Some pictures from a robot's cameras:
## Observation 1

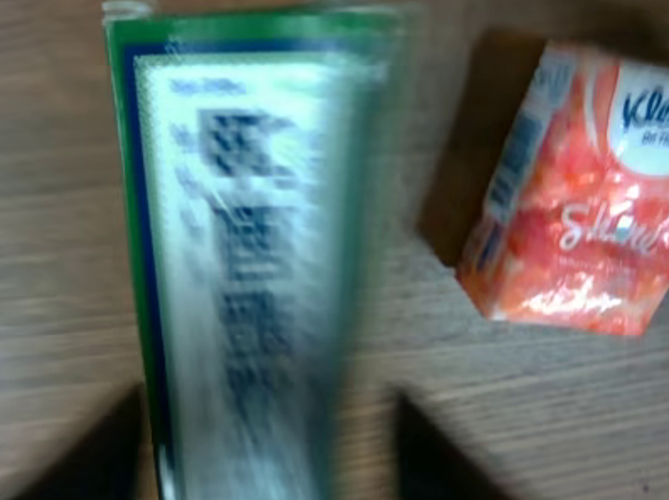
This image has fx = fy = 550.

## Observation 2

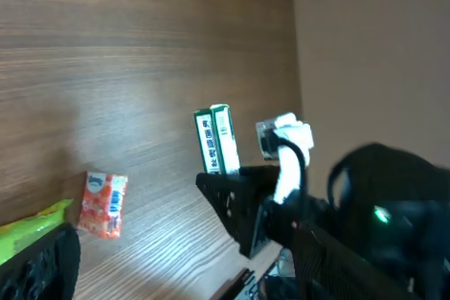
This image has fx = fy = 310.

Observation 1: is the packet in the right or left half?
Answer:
right
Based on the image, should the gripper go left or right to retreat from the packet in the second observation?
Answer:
right
